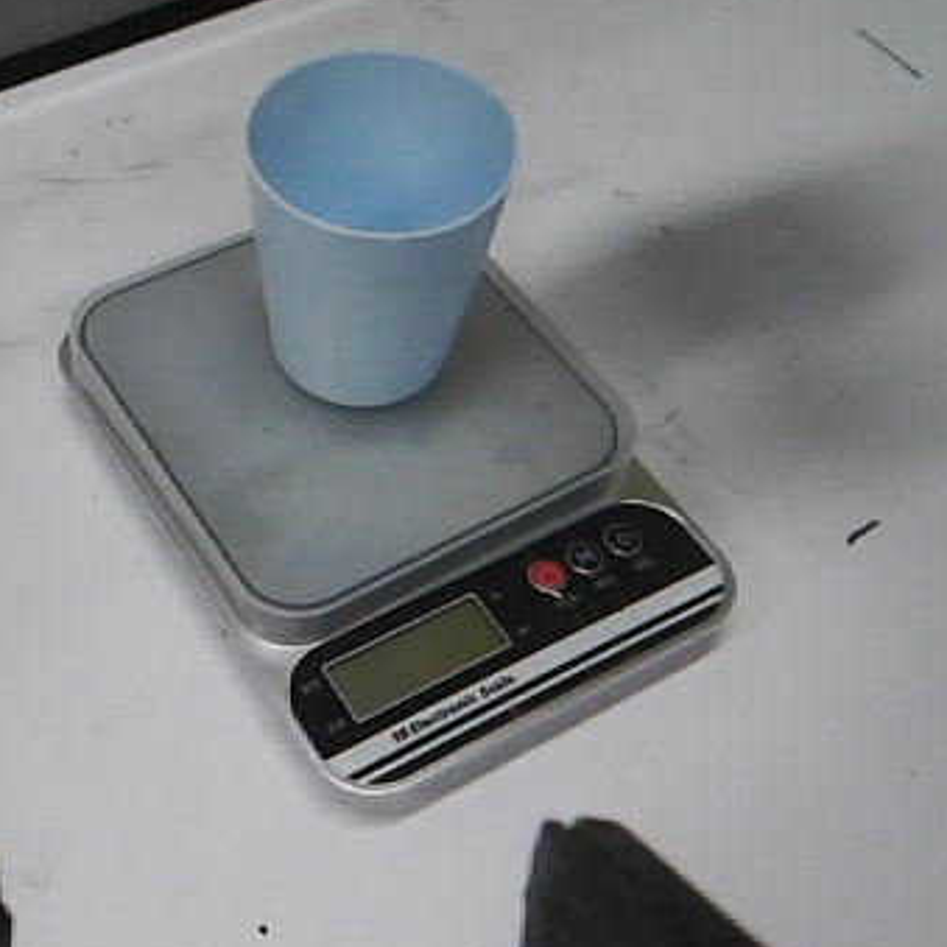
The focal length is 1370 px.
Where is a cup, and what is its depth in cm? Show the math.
Pixel: (381, 149)
Edge pixels: (379, 51), (379, 403)
Span in the image = 403 - 51 = 352 px
Physical span ~ 10.1 cm
Depth = focal length * physical span / span in the image = 1370 * 10.1 / 352 = 39.3 cm
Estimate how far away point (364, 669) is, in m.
0.397
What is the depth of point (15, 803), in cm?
39.4
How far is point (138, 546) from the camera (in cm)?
44.5
